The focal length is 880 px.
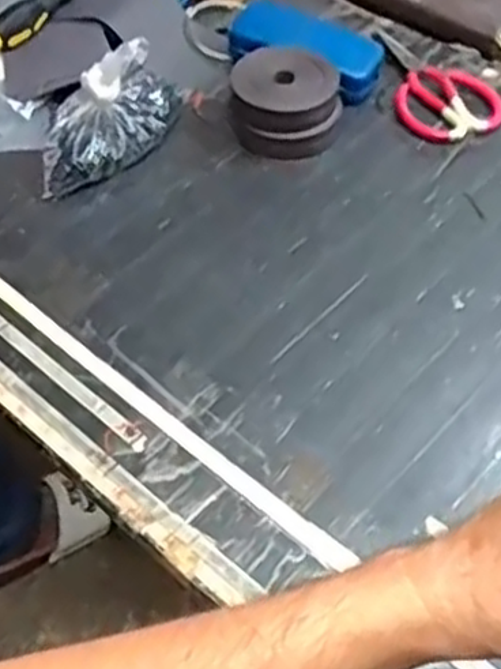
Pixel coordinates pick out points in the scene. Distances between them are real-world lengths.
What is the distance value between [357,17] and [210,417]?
54.2 cm

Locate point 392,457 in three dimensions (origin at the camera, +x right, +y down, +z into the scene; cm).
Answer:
(9.8, 8.5, 61.5)

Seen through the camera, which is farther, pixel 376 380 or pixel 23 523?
pixel 23 523

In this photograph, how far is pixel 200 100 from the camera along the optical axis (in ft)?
2.779

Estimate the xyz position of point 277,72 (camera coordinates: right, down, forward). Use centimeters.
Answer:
(2.4, -23.8, 79.6)

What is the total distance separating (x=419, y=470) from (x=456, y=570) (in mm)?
252

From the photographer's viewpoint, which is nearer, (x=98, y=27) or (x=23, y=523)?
(x=98, y=27)

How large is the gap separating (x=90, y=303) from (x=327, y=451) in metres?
0.223

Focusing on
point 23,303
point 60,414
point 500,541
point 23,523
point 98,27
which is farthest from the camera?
point 23,523

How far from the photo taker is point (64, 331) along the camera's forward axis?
67.2 centimetres

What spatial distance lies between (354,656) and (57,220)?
49.6 cm

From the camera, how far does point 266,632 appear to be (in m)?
0.366

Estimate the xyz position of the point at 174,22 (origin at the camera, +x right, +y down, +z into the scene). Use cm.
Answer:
(-7.9, -32.5, 90.5)

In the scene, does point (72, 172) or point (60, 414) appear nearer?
point (60, 414)

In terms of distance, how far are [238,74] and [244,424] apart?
33.7 cm

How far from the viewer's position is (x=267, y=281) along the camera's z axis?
711 mm

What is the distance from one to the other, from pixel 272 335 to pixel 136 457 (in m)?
0.145

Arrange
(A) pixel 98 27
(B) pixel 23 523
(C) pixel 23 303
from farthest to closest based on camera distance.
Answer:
1. (B) pixel 23 523
2. (A) pixel 98 27
3. (C) pixel 23 303

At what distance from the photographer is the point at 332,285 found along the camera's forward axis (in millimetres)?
709

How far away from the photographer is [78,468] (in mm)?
604

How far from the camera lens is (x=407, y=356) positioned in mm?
667

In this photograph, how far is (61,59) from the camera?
83.6cm

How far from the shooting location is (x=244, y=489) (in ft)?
1.950
